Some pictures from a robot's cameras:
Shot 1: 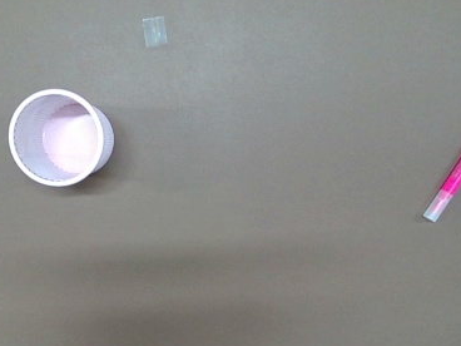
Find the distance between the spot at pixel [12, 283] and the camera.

538mm

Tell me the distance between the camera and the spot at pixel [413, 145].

568mm

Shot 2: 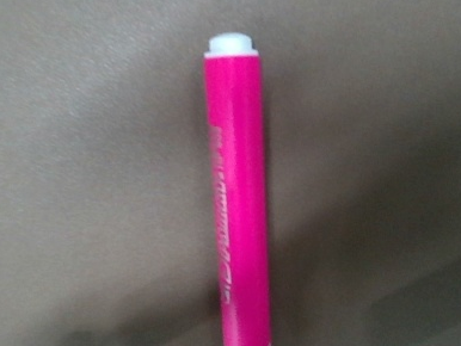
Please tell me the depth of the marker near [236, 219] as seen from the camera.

128mm

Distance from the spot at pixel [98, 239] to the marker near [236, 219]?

45mm

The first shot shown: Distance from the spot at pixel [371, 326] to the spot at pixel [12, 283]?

431mm

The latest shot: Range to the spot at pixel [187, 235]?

141mm

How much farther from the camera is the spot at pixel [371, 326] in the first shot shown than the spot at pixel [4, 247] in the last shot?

442mm

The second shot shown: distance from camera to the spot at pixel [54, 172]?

137mm

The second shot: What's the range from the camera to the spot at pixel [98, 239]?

142mm

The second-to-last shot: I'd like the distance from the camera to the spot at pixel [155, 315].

559mm

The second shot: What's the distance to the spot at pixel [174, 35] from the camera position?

128mm

